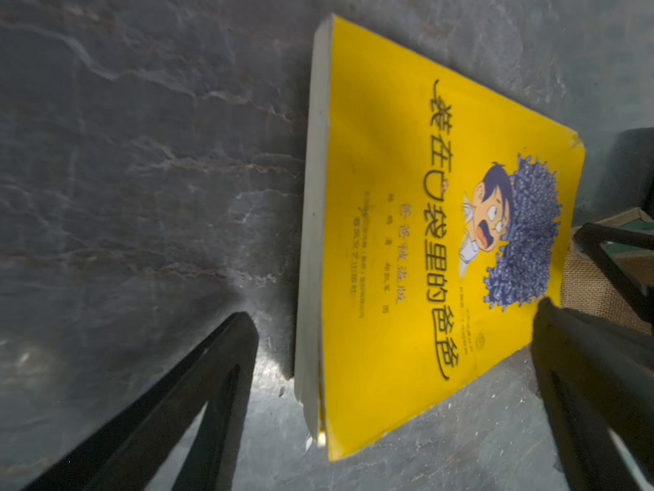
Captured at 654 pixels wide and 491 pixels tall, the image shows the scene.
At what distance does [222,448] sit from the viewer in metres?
0.078

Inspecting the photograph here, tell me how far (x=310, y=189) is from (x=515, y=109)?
5.50 inches

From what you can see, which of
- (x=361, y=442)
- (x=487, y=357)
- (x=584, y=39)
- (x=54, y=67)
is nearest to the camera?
(x=54, y=67)

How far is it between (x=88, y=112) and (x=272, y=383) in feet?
0.369

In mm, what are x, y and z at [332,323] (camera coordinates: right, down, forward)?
(3, 28, 107)

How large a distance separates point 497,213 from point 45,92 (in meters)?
0.199

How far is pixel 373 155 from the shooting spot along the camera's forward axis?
0.361 feet

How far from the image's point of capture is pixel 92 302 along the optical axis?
0.286ft

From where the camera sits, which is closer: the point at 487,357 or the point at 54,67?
the point at 54,67

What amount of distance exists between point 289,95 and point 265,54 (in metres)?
0.016

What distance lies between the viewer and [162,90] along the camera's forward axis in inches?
3.57

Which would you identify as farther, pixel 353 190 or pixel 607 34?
pixel 607 34

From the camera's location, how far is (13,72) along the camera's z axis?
0.073 metres

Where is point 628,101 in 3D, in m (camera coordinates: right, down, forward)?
(0.307, -0.137, 0.261)

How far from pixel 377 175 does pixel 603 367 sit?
0.282 ft

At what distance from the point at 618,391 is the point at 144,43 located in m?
0.154

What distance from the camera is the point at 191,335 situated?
10.4 cm

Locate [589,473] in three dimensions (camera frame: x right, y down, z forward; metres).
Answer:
(0.068, 0.055, 0.070)

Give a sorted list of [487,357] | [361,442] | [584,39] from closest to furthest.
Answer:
[361,442]
[487,357]
[584,39]

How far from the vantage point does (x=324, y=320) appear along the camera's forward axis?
0.106 m

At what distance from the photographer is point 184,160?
0.316 feet

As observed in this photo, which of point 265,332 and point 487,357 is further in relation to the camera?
point 487,357

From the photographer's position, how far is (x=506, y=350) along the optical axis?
176mm
